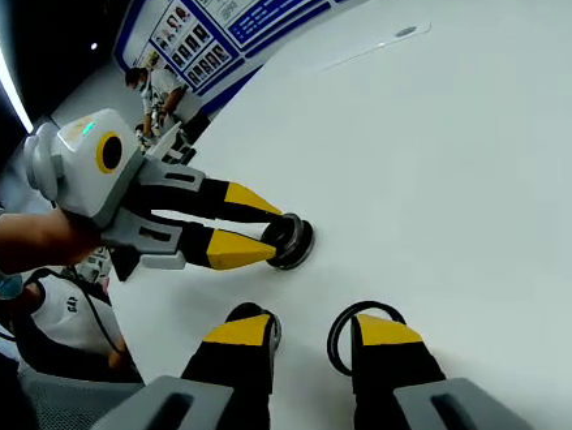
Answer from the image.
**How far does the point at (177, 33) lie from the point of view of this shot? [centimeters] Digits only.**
249.5

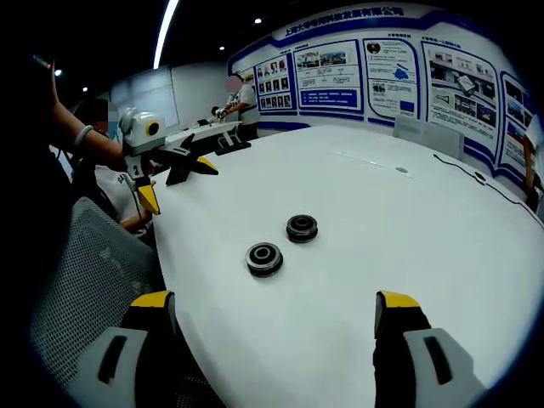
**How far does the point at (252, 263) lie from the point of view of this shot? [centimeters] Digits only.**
19.4

